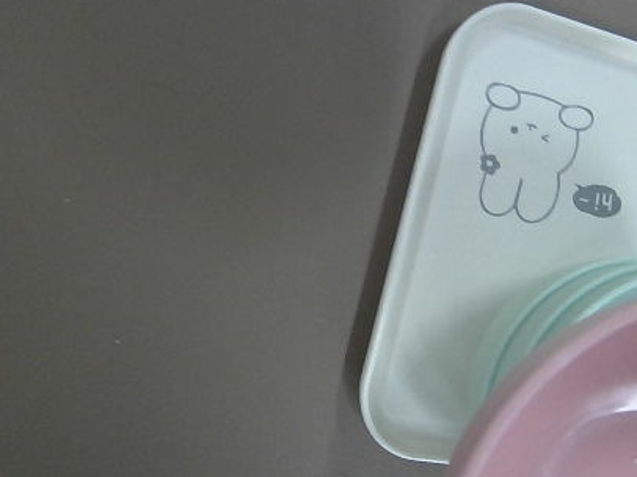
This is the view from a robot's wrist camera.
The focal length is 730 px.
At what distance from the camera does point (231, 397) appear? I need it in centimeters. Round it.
~34 centimeters.
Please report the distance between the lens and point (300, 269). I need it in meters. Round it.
~0.34 meters.
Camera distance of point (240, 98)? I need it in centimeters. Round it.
~32 centimeters.
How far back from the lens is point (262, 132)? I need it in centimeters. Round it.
~33 centimeters.
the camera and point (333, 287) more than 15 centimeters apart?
Yep.
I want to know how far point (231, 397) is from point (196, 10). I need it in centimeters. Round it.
~17 centimeters.
